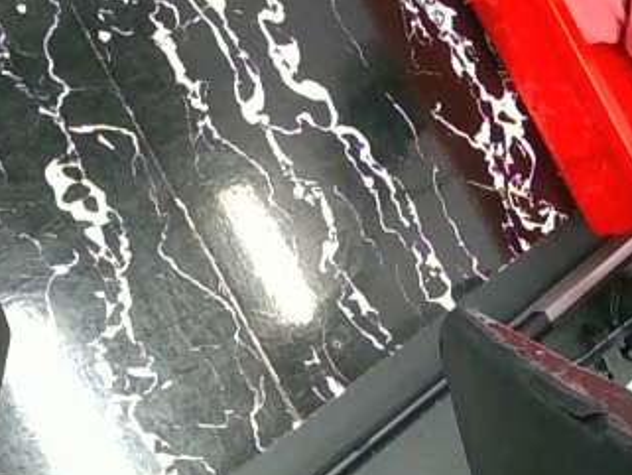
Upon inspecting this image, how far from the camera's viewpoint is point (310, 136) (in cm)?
49.7

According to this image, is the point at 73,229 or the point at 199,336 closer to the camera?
the point at 73,229

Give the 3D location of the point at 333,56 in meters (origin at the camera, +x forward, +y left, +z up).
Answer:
(0.518, -0.011, 0.122)

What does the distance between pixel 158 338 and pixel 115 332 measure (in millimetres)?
25

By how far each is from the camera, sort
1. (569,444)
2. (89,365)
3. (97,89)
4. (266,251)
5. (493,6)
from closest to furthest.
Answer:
(569,444)
(89,365)
(97,89)
(266,251)
(493,6)

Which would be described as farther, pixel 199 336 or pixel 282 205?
pixel 282 205

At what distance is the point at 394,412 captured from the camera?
496 millimetres

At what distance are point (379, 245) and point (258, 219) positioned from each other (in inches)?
3.44

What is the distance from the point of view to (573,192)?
1.970 feet

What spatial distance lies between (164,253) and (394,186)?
17.1 centimetres

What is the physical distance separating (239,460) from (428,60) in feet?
1.009

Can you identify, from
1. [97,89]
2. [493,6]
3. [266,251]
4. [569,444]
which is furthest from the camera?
[493,6]

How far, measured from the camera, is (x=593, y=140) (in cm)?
55.9

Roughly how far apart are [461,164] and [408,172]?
48 millimetres

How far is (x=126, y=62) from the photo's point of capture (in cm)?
44.2

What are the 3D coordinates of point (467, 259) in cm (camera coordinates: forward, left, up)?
(54.5, -10.3, -1.5)

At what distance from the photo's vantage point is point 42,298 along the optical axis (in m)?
0.395

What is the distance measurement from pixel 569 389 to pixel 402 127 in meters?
0.444

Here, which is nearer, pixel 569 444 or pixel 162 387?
pixel 569 444

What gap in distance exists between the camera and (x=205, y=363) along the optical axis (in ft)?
1.428

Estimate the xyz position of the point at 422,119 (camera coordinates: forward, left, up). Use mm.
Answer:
(546, -73, 83)

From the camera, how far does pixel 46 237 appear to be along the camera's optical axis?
1.318ft

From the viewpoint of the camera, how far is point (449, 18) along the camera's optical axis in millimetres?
577
